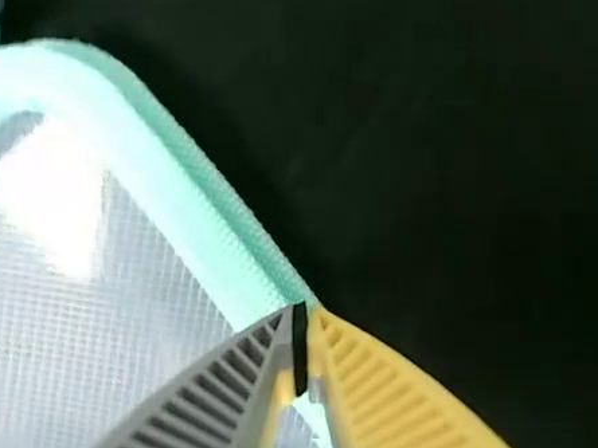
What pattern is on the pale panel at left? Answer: It has a fine grid pattern of small squares.
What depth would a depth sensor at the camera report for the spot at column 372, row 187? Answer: 128 mm
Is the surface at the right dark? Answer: Yes, it's nearly black
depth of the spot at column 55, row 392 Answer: 146 mm
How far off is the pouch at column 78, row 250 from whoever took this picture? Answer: 134 mm
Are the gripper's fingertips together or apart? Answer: Together
